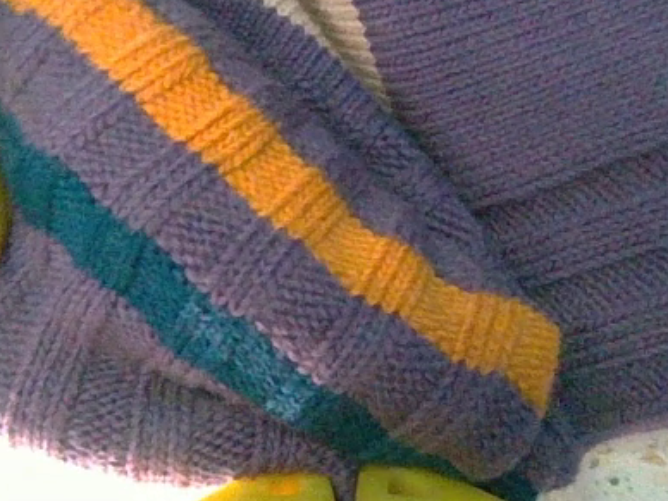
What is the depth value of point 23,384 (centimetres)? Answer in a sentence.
The range from the camera to point 23,384 is 7.4 cm.
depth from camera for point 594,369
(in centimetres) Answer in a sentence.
Relative to the camera, point 594,369 sits at a depth of 8.7 cm.
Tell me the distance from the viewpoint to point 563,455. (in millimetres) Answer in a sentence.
From where the picture was taken, point 563,455 is about 83 mm away.
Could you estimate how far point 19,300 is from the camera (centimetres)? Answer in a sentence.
The camera is separated from point 19,300 by 7.5 cm.
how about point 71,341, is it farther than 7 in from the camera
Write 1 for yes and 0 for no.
0
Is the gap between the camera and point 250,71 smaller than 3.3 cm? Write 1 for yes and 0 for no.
0
